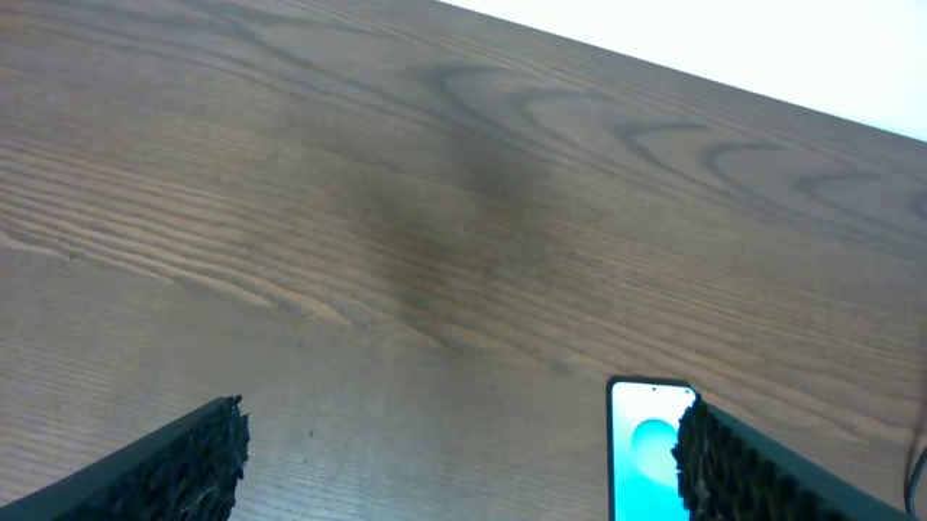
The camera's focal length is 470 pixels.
The gap between the jaw tips and the phone is about 33 centimeters.
